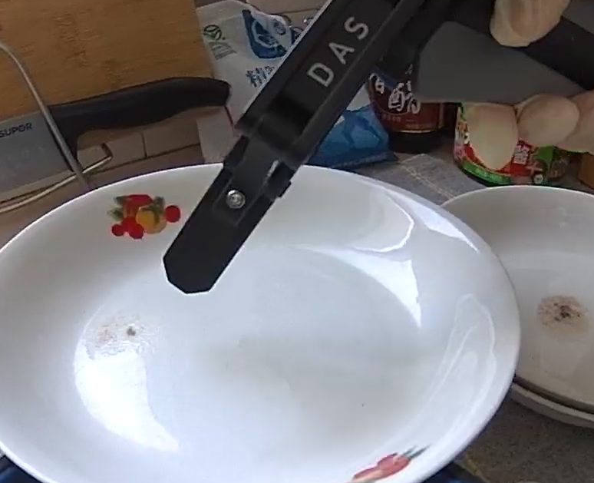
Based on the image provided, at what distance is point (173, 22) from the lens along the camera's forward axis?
390 millimetres

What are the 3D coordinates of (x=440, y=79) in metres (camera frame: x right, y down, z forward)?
(0.049, -0.056, 0.187)

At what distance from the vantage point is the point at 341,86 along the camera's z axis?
0.14 metres

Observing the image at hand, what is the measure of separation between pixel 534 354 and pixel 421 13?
0.563 feet

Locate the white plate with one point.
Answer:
[234, 353]

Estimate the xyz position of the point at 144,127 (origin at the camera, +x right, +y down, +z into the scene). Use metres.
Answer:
(-0.101, -0.079, 0.375)

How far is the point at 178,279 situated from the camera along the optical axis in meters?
0.17

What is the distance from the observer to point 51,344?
169mm

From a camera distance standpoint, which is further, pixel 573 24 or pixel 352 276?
pixel 352 276

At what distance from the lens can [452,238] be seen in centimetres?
19.6

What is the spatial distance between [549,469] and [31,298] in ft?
0.69

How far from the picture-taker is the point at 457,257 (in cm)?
19.1

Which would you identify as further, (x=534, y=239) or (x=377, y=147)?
(x=377, y=147)

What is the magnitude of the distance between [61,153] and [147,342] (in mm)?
218

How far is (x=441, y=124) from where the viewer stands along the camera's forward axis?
470 mm

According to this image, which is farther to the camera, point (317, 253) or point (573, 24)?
point (317, 253)

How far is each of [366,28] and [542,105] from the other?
0.268ft

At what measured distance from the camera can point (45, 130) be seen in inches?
13.42
